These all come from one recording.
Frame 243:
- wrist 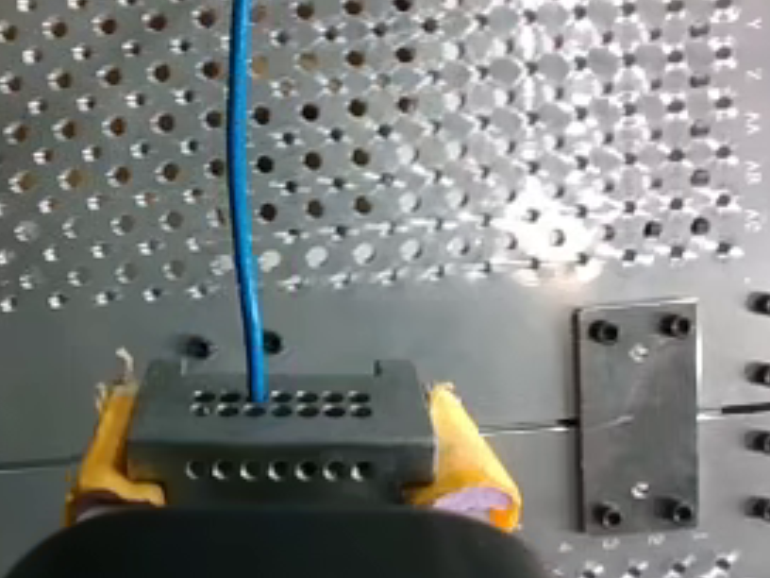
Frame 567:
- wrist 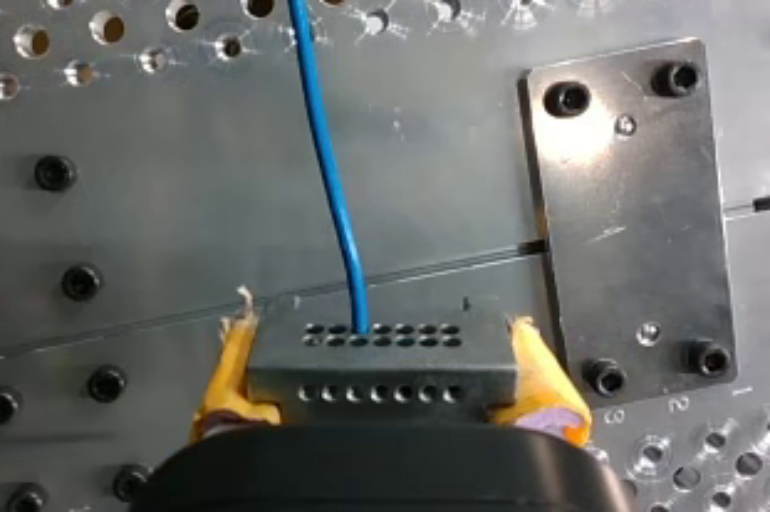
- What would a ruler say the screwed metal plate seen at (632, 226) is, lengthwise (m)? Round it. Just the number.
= 0.10
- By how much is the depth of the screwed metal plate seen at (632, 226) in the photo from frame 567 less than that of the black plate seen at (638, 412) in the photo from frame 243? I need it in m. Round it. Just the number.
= 0.15
